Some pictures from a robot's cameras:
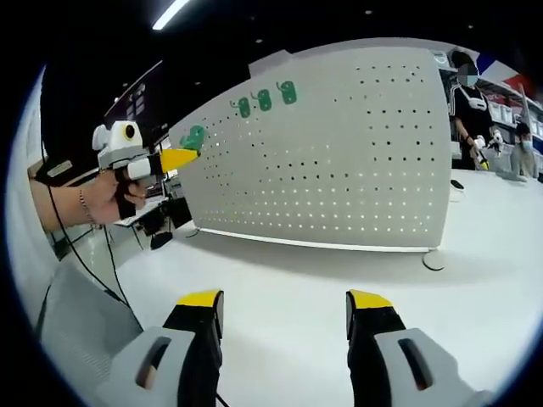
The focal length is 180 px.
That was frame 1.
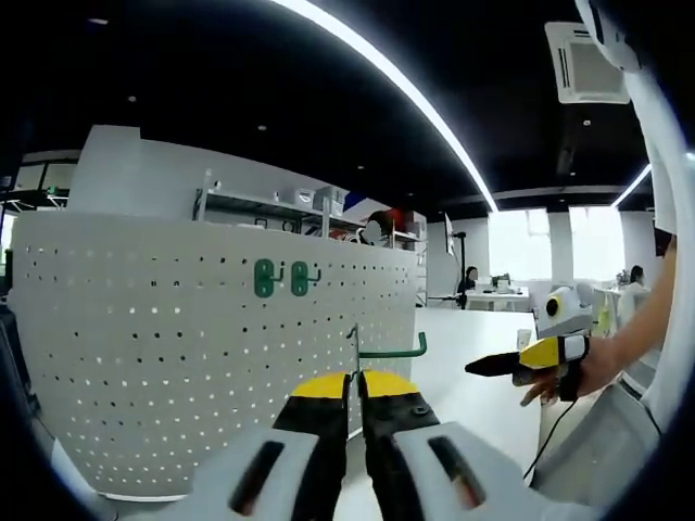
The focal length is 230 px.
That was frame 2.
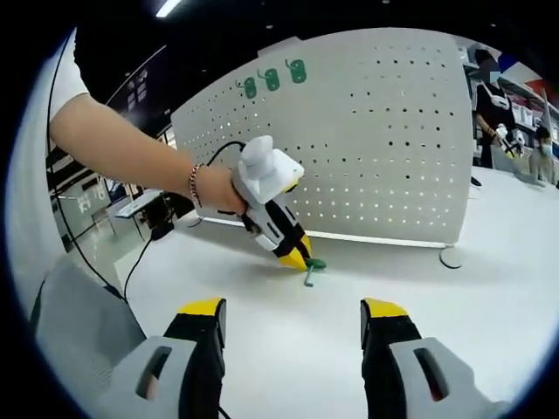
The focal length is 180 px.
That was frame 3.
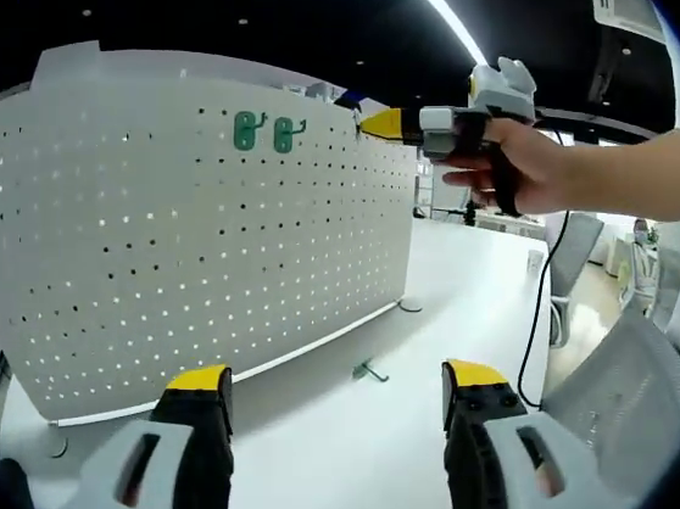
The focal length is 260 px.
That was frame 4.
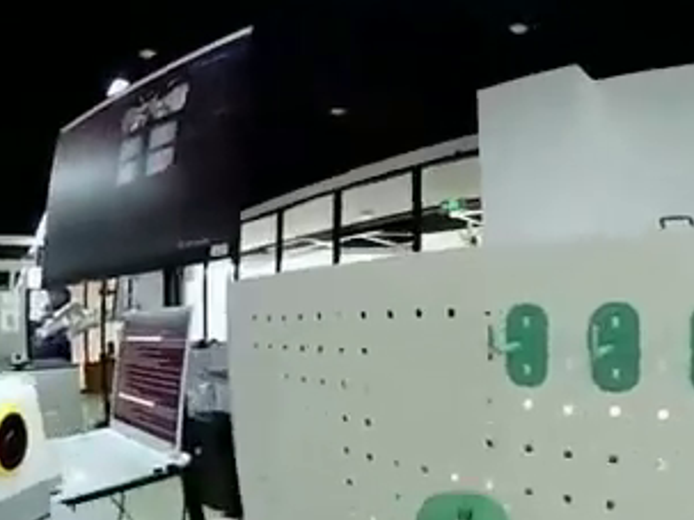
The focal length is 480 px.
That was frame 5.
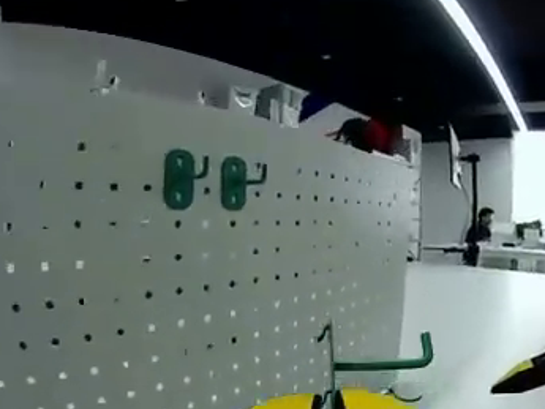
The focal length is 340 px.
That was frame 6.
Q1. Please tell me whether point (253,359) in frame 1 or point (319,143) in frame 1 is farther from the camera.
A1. point (319,143) in frame 1

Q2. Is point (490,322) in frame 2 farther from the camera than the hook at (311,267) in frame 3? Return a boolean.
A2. True

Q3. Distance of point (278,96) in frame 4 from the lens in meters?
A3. 0.258

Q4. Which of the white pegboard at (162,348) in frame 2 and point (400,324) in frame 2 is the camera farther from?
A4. point (400,324) in frame 2

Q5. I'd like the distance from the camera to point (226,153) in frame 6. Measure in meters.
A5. 0.278

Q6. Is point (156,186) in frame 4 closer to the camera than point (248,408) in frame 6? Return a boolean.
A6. True

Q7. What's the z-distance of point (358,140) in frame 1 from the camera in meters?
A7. 0.257

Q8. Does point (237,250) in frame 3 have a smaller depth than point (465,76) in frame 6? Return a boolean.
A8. True

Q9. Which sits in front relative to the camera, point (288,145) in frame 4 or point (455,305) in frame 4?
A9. point (288,145) in frame 4

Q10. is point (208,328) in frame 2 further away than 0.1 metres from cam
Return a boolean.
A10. True

